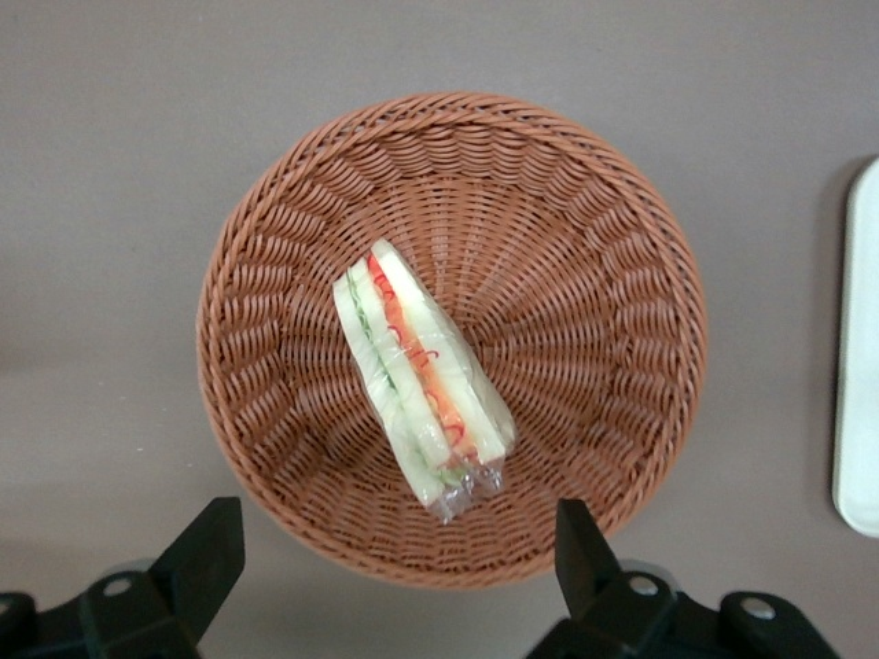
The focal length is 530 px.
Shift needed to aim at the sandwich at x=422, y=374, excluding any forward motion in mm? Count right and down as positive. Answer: 2, -17
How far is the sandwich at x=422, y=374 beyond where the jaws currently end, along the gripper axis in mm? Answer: 103
